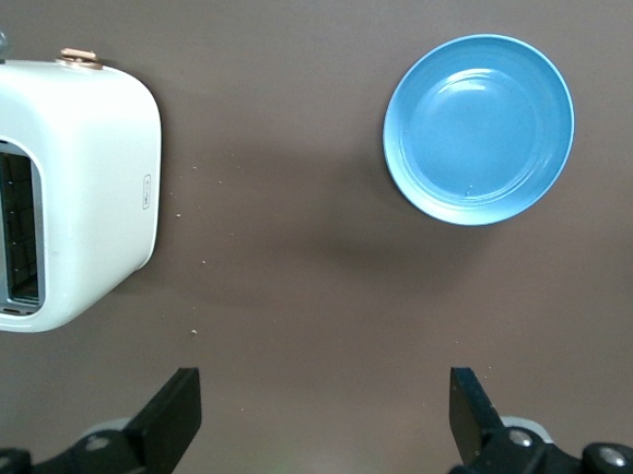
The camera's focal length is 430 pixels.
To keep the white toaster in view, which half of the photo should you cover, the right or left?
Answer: right
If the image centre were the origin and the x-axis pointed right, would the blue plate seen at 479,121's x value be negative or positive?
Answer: positive
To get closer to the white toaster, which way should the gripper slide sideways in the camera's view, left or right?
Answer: left
